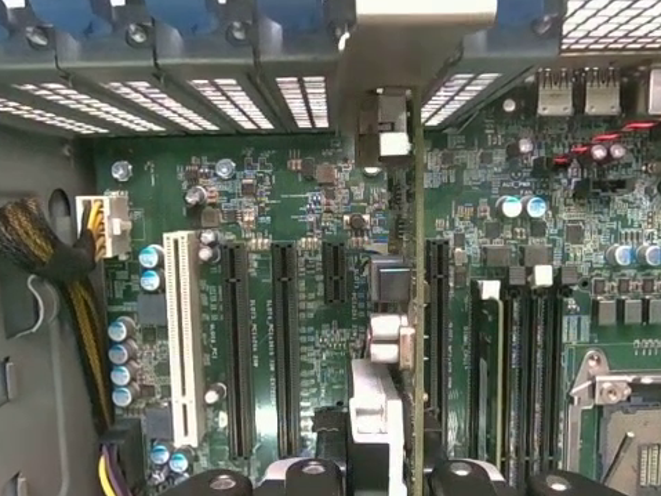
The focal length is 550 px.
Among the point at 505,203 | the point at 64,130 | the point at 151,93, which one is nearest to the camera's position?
the point at 151,93

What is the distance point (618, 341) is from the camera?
0.733 feet

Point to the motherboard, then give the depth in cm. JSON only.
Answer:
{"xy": [316, 202], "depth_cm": 22.1}

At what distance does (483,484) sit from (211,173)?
162 mm

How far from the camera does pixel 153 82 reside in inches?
4.95

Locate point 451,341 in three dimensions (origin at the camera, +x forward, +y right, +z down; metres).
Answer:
(0.224, 0.051, 0.039)

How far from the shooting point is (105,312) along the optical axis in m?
0.224

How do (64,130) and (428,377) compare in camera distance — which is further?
(428,377)

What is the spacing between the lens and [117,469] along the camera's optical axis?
0.656 feet

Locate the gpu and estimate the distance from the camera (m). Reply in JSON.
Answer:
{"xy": [374, 449], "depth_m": 0.116}

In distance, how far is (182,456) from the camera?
0.735 ft

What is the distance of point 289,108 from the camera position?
165mm

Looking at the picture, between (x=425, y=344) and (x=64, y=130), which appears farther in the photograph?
(x=425, y=344)

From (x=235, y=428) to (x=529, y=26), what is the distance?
0.607ft

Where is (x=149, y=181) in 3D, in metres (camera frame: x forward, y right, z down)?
(0.222, -0.073, -0.027)

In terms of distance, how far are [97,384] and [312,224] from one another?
0.109 metres

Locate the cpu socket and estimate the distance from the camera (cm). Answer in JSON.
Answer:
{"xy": [654, 441], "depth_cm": 22.4}

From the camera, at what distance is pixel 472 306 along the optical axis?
0.727 ft

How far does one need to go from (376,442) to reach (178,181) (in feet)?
0.474

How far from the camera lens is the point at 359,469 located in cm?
11.5
